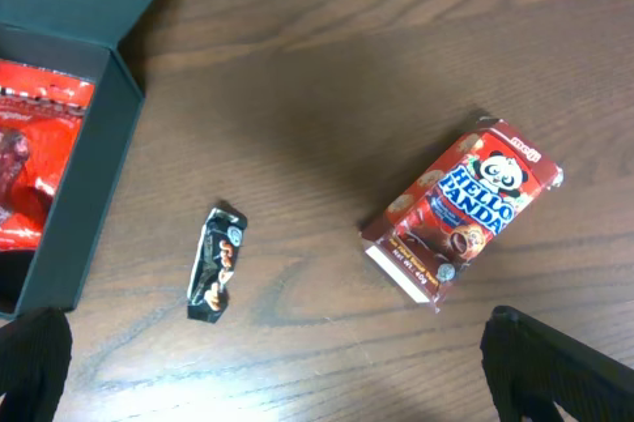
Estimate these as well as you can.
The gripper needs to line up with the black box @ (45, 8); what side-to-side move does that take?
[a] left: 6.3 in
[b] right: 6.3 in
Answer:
[a]
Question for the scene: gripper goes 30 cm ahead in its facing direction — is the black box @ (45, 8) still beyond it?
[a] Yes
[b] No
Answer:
[b]
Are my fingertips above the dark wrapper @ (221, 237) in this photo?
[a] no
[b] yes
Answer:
[a]
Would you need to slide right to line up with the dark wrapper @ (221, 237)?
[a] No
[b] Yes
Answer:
[a]
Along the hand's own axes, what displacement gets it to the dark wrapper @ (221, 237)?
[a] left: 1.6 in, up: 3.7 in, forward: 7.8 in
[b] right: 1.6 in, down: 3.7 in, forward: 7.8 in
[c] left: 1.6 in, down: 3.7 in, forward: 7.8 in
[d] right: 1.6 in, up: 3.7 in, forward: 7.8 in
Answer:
[c]
